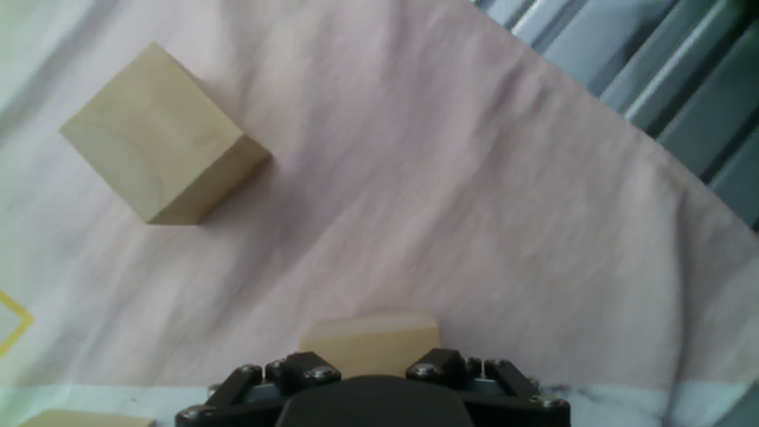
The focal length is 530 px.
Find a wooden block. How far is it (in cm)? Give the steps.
Pixel: (172, 154)
Edge pixels: (106, 83), (219, 200)
Size in pixels = √((219 - 106)² + (200 - 83)²) = 163 px
Actual size ≈ 7.7 cm
Depth = focal length · actual size / size in pixels = 530 · 7.7 / 163 = 25.0 cm
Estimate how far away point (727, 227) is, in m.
0.301
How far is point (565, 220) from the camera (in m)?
0.301
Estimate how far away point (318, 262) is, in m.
0.300
